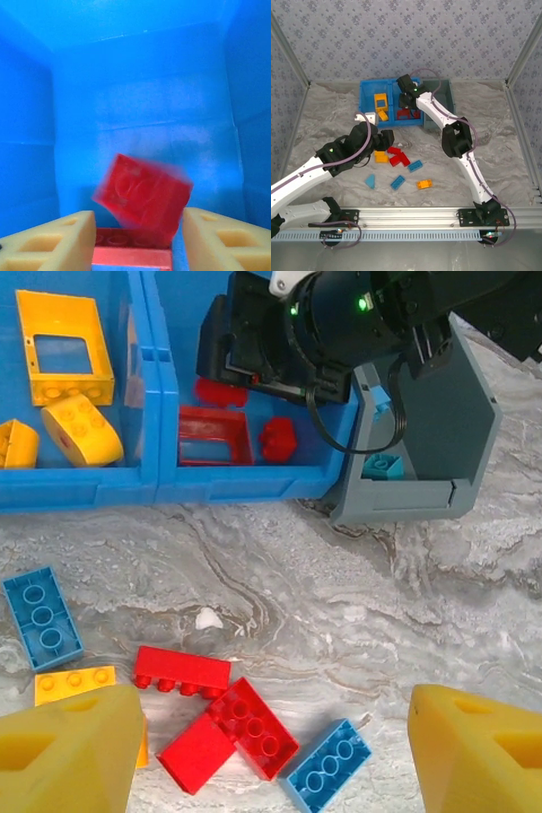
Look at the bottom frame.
Depth-wise, along the approach, the grey bin @ [444, 428] lies in front of the fingers by 15.4 inches.
In the photo, the light blue brick @ [325, 766] is found to the right of the gripper.
The distance from the fingertips to the orange brick @ [72, 683] is 9.1 inches.
The picture puts the blue bin @ [25, 487] at a depth of 11.4 inches.
Relative to where the jaws point in the wrist view, the light blue brick @ [325, 766] is 8.2 inches down.
